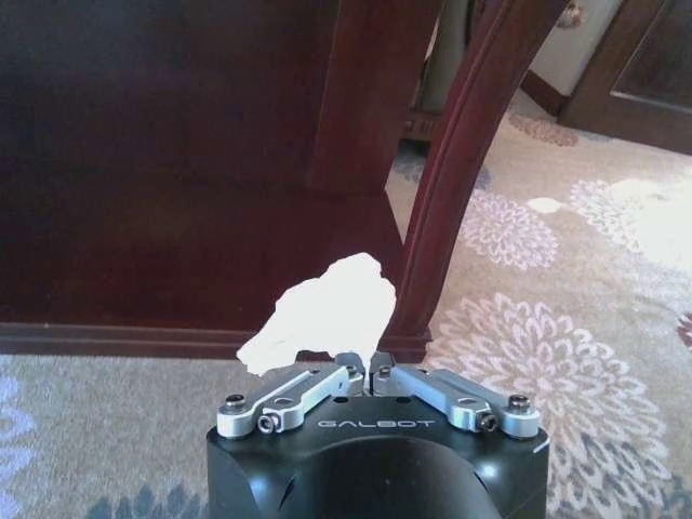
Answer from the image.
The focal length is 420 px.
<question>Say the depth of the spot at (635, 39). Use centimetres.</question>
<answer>Its depth is about 160 centimetres.</answer>
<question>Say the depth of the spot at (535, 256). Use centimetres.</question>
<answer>Its depth is about 107 centimetres.</answer>
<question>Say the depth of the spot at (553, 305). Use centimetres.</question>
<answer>Its depth is about 95 centimetres.</answer>
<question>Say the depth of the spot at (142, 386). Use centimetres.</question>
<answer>Its depth is about 62 centimetres.</answer>
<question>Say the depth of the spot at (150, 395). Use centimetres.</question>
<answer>Its depth is about 62 centimetres.</answer>
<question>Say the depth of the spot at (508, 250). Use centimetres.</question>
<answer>Its depth is about 107 centimetres.</answer>
